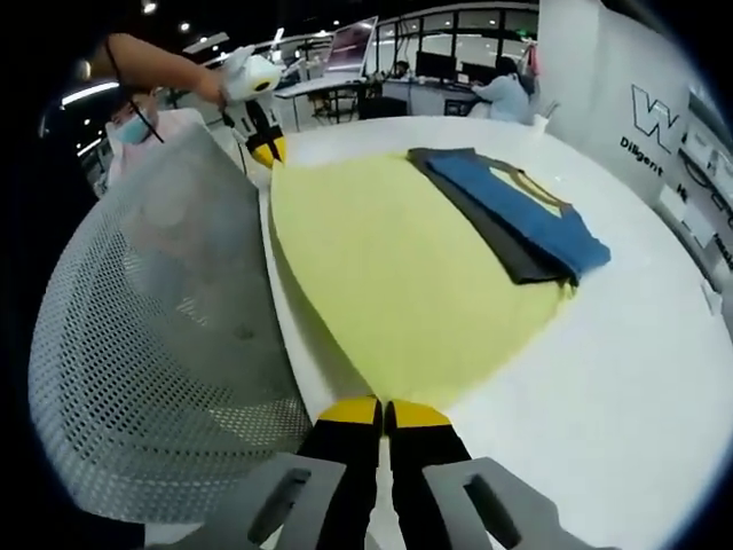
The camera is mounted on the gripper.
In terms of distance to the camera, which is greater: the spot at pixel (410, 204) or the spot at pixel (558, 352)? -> The spot at pixel (410, 204)
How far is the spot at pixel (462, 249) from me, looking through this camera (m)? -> 0.227m
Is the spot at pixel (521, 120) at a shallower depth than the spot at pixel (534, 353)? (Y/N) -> N
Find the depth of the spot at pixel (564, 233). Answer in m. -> 0.242m
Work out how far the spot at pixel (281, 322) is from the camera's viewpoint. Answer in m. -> 0.186m
